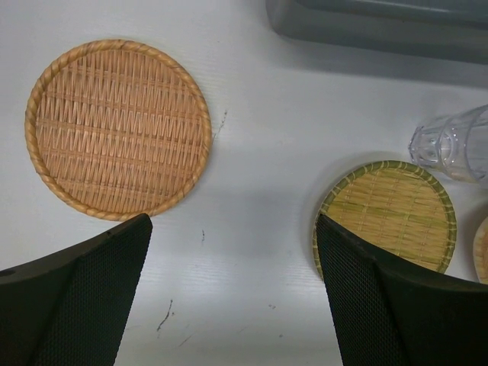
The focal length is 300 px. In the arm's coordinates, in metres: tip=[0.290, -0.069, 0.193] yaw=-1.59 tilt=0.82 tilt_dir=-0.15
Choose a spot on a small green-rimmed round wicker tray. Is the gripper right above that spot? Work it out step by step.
Small green-rimmed round wicker tray: at (390, 202)
Going straight down, the gripper lands at: (216, 189)
Gap right in the image ≈ 0.202 m
Gap up in the image ≈ -0.016 m
Image right, in the arm's axes = (cos(yaw), sin(yaw)) = (cos(-1.59), sin(-1.59)) = (-0.019, -1.000)
Image up, in the arm's axes = (-sin(yaw), cos(yaw)) = (1.000, -0.019)
Move = gap right * image right + gap up * image up = 0.202 * (-0.019, -1.000) + (-0.016) * (1.000, -0.019) = (-0.020, -0.202) m
Goal = tip + move = (0.290, -0.069) + (-0.020, -0.202) = (0.270, -0.271) m
Distance to move = sqrt((-0.020)^2 + (-0.202)^2) = 0.203 m
Lined up (within 0.02 m)? 0.203 >= 0.02, so no
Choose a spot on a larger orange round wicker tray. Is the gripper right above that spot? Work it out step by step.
Larger orange round wicker tray: at (119, 129)
Going straight down, the gripper lands at: (216, 189)
Gap right in the image ≈ -0.099 m
Gap up in the image ≈ 0.062 m
Image right, in the arm's axes = (cos(yaw), sin(yaw)) = (cos(-1.59), sin(-1.59)) = (-0.019, -1.000)
Image up, in the arm's axes = (-sin(yaw), cos(yaw)) = (1.000, -0.019)
Move = gap right * image right + gap up * image up = -0.099 * (-0.019, -1.000) + 0.062 * (1.000, -0.019) = (0.064, 0.098) m
Goal = tip + move = (0.290, -0.069) + (0.064, 0.098) = (0.354, 0.029) m
Distance to move = sqrt(0.064^2 + 0.098^2) = 0.117 m
Lined up (within 0.02 m)? 0.117 >= 0.02, so no
